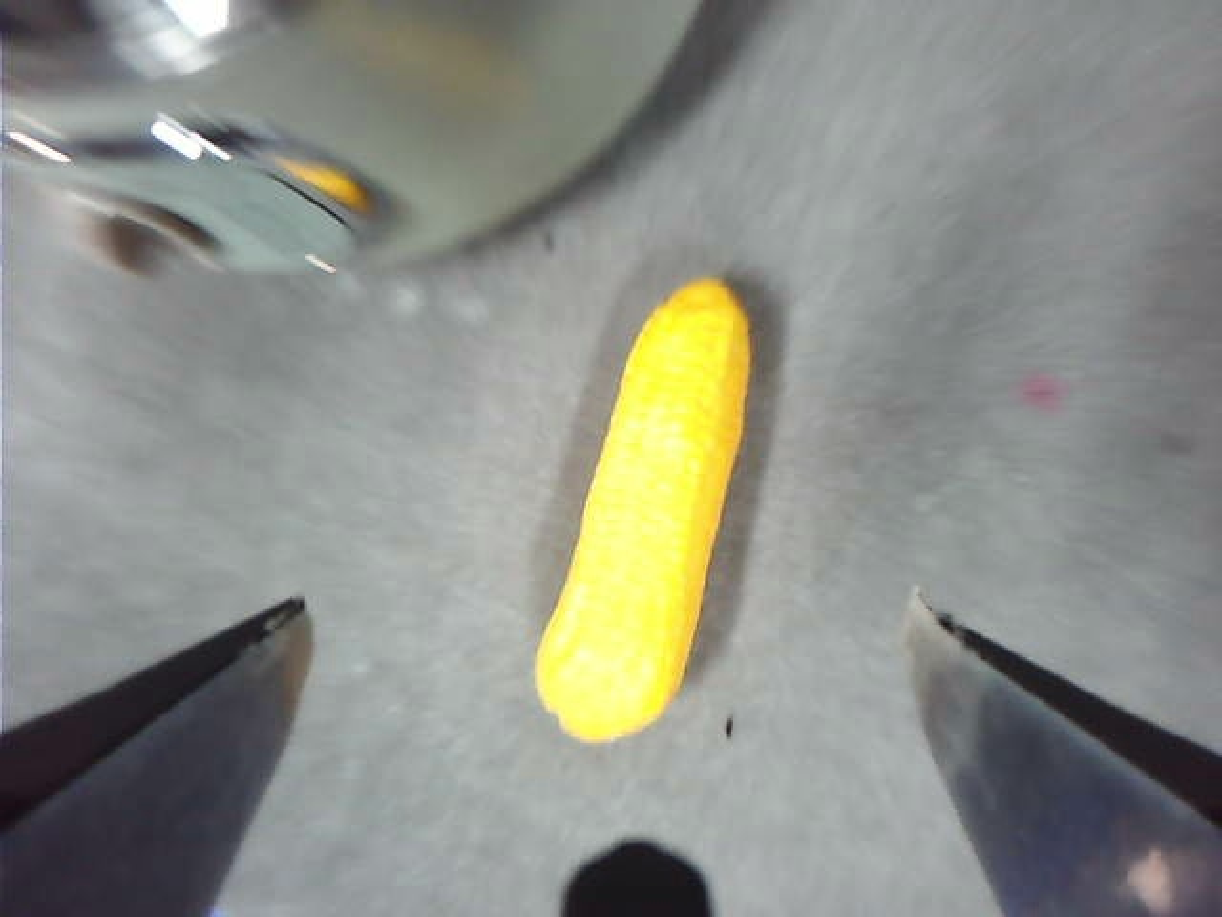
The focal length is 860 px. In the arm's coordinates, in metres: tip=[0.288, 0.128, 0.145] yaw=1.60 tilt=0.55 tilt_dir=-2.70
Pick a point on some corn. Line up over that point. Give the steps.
Corn: at (650, 507)
Where the gripper would land: (730, 597)
Offset right in the image: about -0.018 m
Offset up in the image: about 0.026 m
Image right, in the arm's axes = (cos(yaw), sin(yaw)) = (cos(1.60), sin(1.60)) = (-0.029, 1.000)
Image up, in the arm's axes = (-sin(yaw), cos(yaw)) = (-1.000, -0.029)
Move = offset right * image right + offset up * image up = -0.018 * (-0.029, 1.000) + 0.026 * (-1.000, -0.029) = (-0.025, -0.019) m
New position = tip + move = (0.288, 0.128) + (-0.025, -0.019) = (0.263, 0.109) m
Distance to move = sqrt((-0.025)^2 + (-0.019)^2) = 0.031 m
Already lined up (within 0.02 m)? 0.031 >= 0.02, so no
